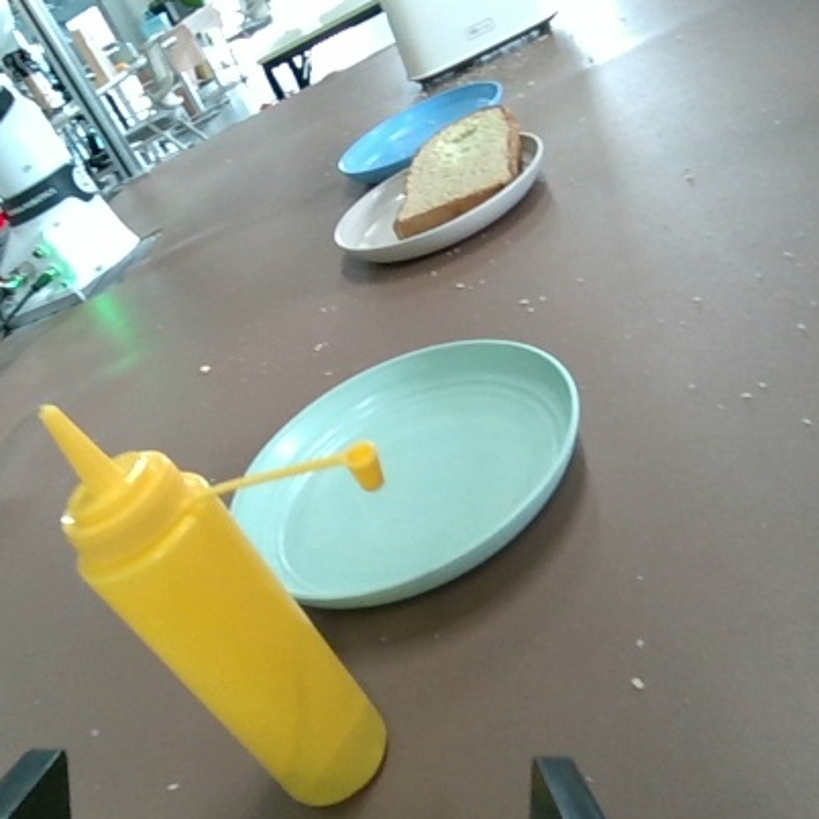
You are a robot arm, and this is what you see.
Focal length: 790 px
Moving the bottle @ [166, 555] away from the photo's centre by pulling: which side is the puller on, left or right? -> Left.
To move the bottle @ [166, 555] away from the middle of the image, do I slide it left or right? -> Left.
